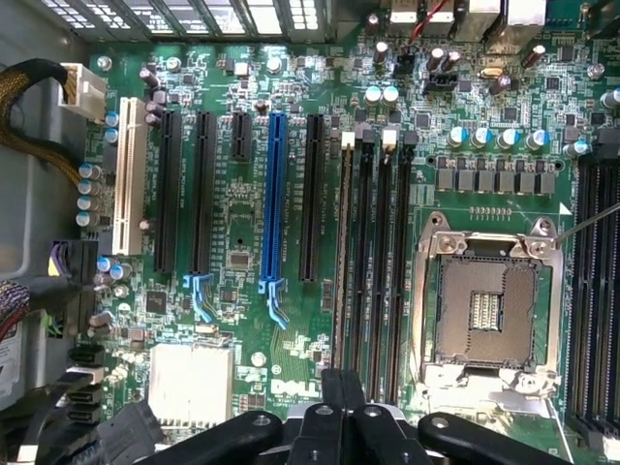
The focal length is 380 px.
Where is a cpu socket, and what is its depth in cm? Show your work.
Location: (487, 310)
Edges: (483, 401), (490, 233)
Size in pixels = sqrt((490 - 483)**2 + (401 - 233)**2) = 168 px
Physical size ~ 8.8 cm
Distance from the camera = focal length * physical size / size in pixels = 380 * 8.8 / 168 = 19.9 cm
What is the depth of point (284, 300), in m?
0.214
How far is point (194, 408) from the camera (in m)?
0.208
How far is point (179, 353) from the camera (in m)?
0.209
